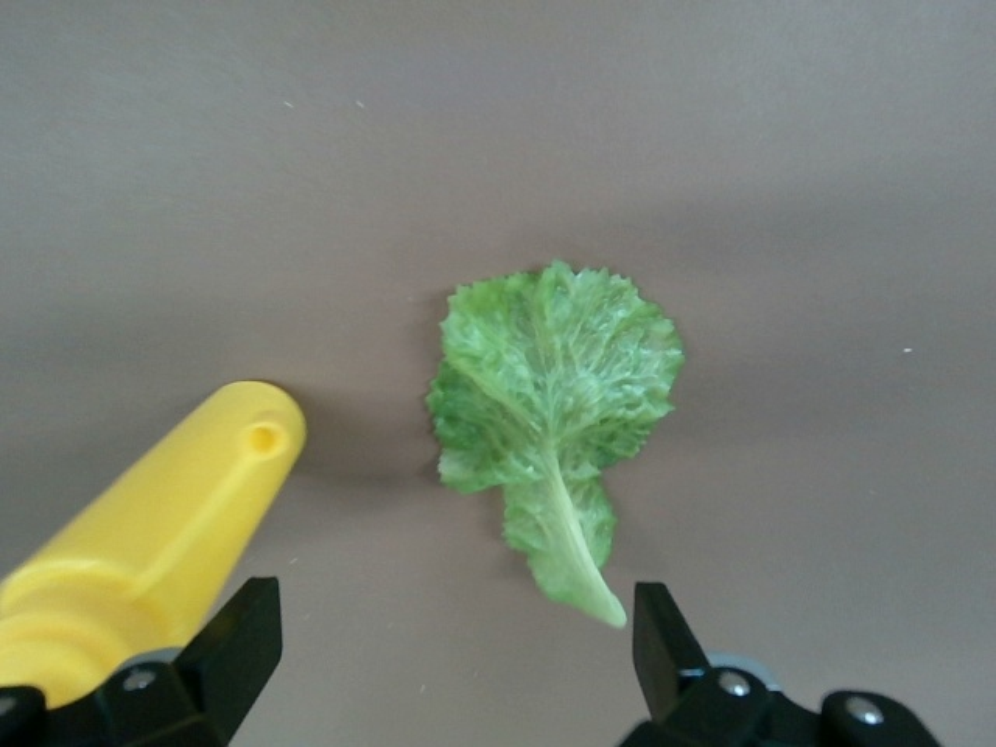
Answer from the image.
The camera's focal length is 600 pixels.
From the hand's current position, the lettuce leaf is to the right.
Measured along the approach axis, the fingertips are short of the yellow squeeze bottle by 0.3 inches.
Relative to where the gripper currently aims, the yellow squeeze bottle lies 3.5 inches left and 0.6 inches up.
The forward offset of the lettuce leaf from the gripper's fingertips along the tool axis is 4.3 inches.
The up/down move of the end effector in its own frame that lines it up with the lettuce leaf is 1.3 inches up.
